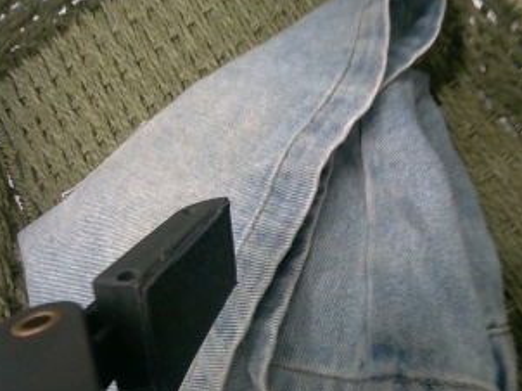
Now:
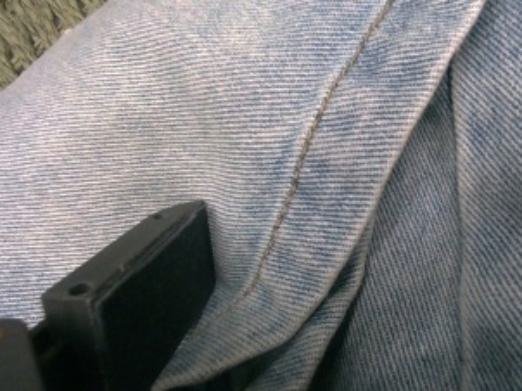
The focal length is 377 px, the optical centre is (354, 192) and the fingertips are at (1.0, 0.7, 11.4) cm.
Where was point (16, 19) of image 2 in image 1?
[99, 110]
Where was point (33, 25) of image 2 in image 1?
[110, 112]
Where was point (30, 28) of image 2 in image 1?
[108, 115]
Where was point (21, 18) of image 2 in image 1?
[102, 108]
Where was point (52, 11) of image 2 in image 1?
[124, 104]
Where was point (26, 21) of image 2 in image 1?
[106, 111]
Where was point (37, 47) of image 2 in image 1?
[112, 127]
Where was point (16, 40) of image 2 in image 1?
[99, 123]
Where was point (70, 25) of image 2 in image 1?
[138, 115]
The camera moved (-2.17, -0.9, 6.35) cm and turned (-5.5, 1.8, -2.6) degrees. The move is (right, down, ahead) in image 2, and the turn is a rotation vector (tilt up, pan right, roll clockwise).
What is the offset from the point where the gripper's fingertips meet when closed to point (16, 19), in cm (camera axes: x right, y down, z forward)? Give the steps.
Match in image 1: (99, 110)
Lens distortion: small
With the camera's turn undone = (99, 110) rotated by (5.5, -1.8, 2.6) degrees = (79, 56)
Parallax in x = 79 - 16 = 63 px
Pixels from centre = 79 - 354 = -275 px
Depth = (focal length · move right - pixels from centre · move ahead) / parallax = (377 · (-2.17) - (-275) · 6.35) / 63 = (-818.09 - (-1746.25)) / 63 = 928.16 / 63 = 14.7 cm
Right of the camera = (x - centre x) · depth / focal length = (16 - 354) · 14.7 / 377 = -13.2 cm
Down from the camera = (y - centre y) · depth / focal length = (19 - 192) · 14.7 / 377 = -6.7 cm
From the fingertips = (right, down, depth) - fingertips = (-13.2, -6.7, 14.7) - (1.0, 0.7, 11.4) = (-14.2, -7.4, 3.3) cm
Between the fingers? no
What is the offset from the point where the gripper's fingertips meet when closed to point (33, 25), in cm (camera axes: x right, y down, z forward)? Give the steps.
Match in image 1: (110, 112)
Lens distortion: small
With the camera's turn undone = (110, 112) rotated by (5.5, -1.8, 2.6) degrees = (91, 59)
Parallax in x = 91 - 33 = 58 px
Pixels from centre = 91 - 354 = -263 px
Depth = (focal length · move right - pixels from centre · move ahead) / parallax = (377 · (-2.17) - (-263) · 6.35) / 58 = (-818.09 - (-1670.05)) / 58 = 851.96 / 58 = 14.7 cm
Right of the camera ≈ -12.7 cm
Down from the camera ≈ -6.6 cm
From the fingertips = (right, down, depth) - fingertips = (-12.7, -6.6, 14.7) - (1.0, 0.7, 11.4) = (-13.7, -7.3, 3.3) cm
Between the fingers? no
